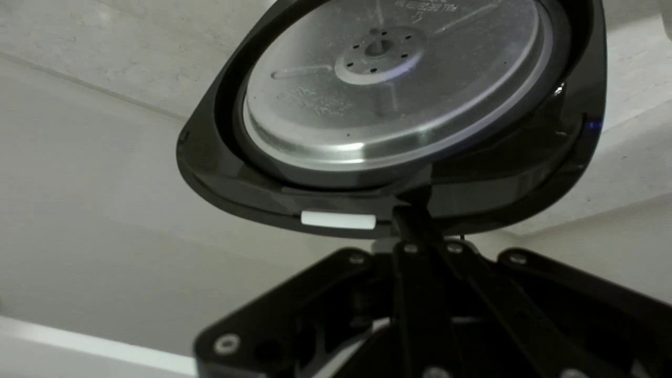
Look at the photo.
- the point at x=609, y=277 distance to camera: 60.8 centimeters
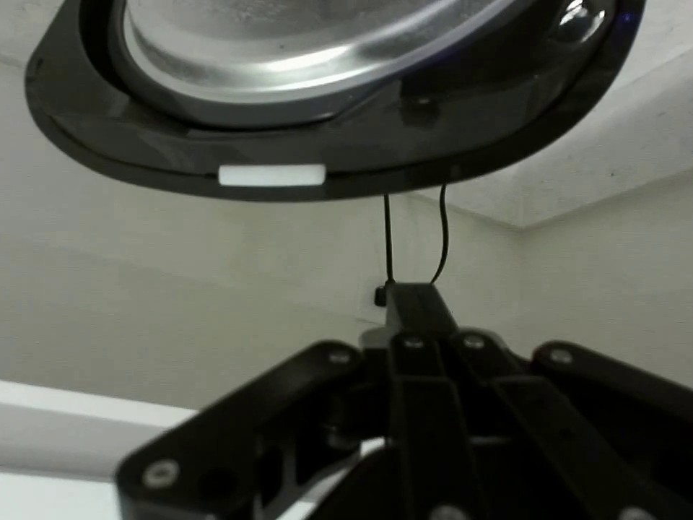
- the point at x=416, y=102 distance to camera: 15.5 centimeters
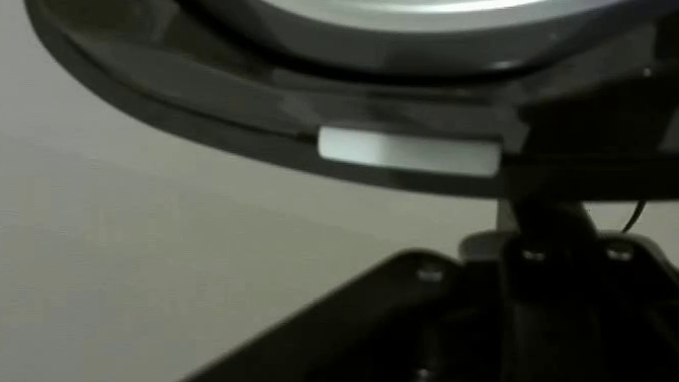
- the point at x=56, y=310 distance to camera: 56.4 centimeters
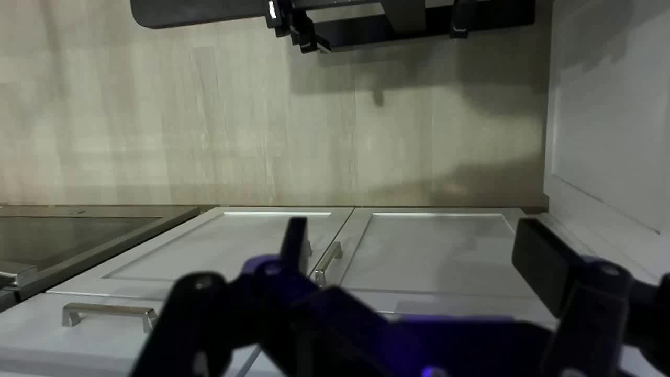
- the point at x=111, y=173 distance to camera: 133.0 centimeters
